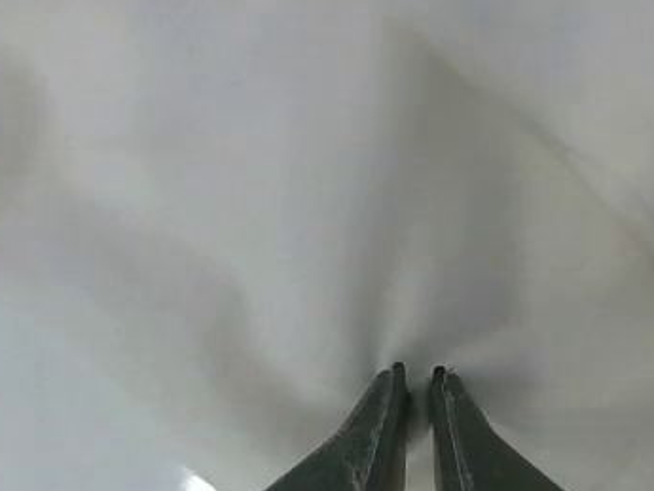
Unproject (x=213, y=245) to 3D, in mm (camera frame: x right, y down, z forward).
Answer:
(-23, 0, 156)

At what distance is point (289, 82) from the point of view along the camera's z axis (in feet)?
0.488

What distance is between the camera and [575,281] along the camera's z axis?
5.69 inches

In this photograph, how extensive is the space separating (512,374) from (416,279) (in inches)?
1.11

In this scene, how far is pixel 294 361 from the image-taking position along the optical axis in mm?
158

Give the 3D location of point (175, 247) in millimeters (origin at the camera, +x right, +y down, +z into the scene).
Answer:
(-31, 1, 158)

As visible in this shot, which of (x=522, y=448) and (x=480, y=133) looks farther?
(x=480, y=133)

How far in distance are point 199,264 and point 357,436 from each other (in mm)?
60

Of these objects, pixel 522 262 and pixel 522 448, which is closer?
pixel 522 448

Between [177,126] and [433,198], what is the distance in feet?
0.173

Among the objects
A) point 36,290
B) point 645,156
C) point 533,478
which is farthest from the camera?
point 36,290

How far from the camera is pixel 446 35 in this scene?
0.142 meters

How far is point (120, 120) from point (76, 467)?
0.076 m

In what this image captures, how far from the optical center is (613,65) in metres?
0.135

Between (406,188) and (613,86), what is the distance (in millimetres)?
44

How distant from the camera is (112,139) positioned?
15.7cm

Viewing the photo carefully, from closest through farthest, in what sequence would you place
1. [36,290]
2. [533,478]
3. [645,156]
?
1. [533,478]
2. [645,156]
3. [36,290]

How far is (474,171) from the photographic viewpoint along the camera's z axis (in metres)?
0.145

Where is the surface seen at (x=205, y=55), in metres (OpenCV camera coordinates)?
(-0.023, -0.037, 0.151)

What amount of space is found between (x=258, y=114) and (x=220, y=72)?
0.035 ft

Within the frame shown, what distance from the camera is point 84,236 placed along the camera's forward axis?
0.161m

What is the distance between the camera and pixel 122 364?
0.166 metres

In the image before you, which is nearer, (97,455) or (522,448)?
(522,448)
